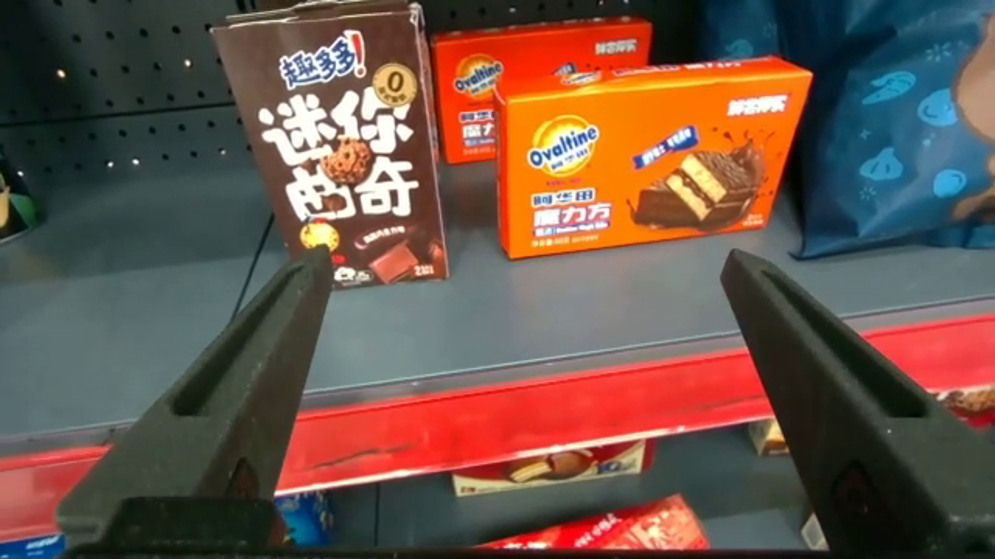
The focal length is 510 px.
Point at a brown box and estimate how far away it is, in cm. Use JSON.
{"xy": [327, 59], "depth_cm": 22.5}
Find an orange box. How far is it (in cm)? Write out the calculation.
Location: (644, 148)
Endpoints: (498, 170), (791, 142)
Size in the image = √((791 - 498)² + (170 - 142)²) = 294 px
Actual size ≈ 17.2 cm
Distance from the camera = focal length · actual size / size in the image = 510 · 17.2 / 294 = 29.8 cm
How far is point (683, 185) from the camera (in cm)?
30.1
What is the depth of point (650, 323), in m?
0.268
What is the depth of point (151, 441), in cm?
7.0
